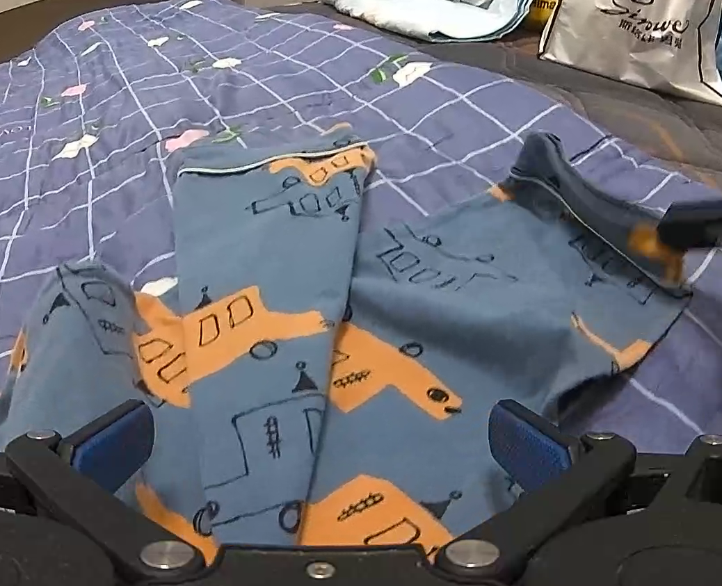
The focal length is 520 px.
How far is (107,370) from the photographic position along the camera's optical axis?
6.53 inches

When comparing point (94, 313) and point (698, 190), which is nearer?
point (94, 313)

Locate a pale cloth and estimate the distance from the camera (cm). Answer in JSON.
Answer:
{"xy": [455, 2], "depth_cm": 103.4}

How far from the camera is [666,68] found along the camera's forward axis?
65.5 centimetres

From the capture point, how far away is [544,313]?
202 millimetres

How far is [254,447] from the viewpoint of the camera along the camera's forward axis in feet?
0.543

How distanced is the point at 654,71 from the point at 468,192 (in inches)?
22.87

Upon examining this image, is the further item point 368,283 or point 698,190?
point 698,190

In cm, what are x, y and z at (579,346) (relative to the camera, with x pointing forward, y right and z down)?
(19.4, 8.7, 2.2)

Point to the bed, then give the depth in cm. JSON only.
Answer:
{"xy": [629, 117], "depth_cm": 57.0}

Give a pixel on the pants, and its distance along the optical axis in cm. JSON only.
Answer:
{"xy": [266, 343], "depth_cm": 20.0}

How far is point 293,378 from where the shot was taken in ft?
0.609

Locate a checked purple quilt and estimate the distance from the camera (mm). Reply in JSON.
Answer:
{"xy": [50, 134], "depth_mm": 491}

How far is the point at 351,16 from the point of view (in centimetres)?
107.5

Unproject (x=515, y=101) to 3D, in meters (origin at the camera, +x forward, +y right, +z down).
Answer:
(0.427, 0.140, -0.168)

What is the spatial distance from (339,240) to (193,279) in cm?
7.4

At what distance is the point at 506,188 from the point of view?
12.58 inches

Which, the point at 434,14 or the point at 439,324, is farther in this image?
the point at 434,14

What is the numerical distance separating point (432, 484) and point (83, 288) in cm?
14.8

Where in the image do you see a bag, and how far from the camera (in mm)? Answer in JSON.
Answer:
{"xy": [639, 9], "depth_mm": 617}

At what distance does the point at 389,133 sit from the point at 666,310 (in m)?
0.264

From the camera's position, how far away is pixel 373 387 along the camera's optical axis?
20.3 cm
